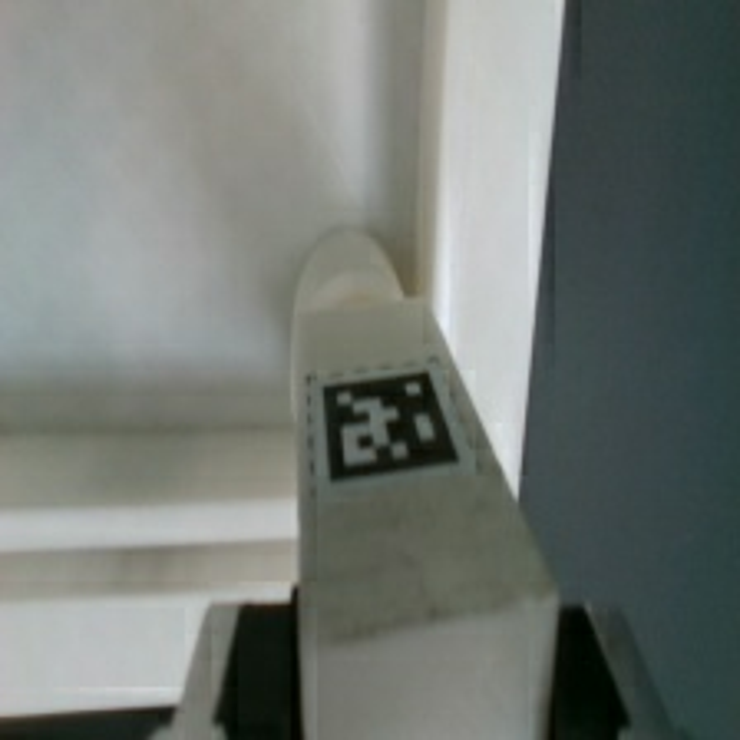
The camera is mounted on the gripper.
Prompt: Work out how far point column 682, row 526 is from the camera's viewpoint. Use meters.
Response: 0.189

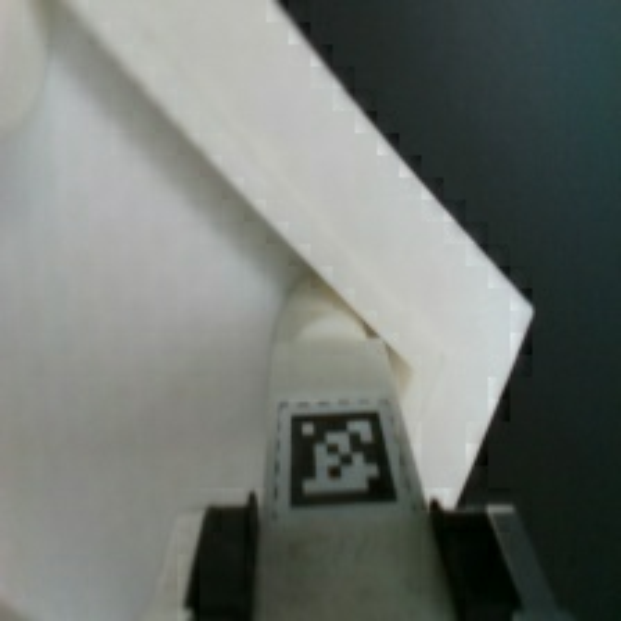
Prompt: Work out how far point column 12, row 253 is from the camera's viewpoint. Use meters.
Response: 0.141

